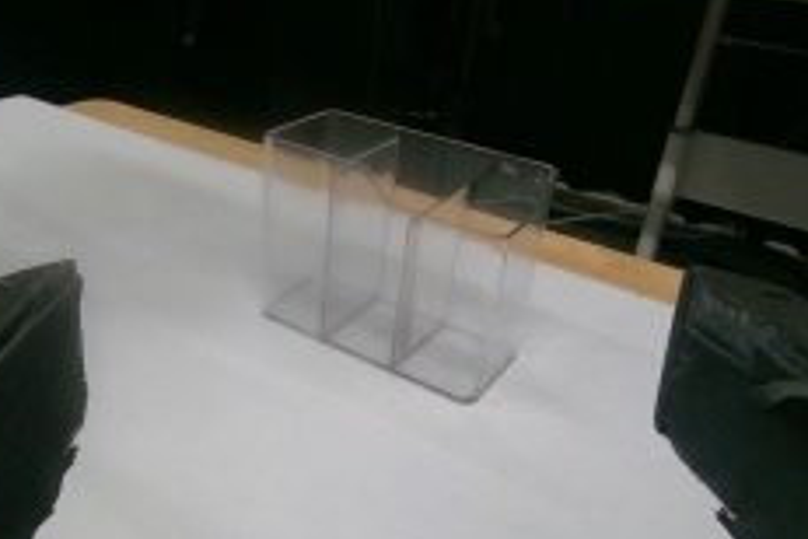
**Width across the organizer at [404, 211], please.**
Around 5.1 in across.

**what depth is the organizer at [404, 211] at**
Estimated at 13.1 in.

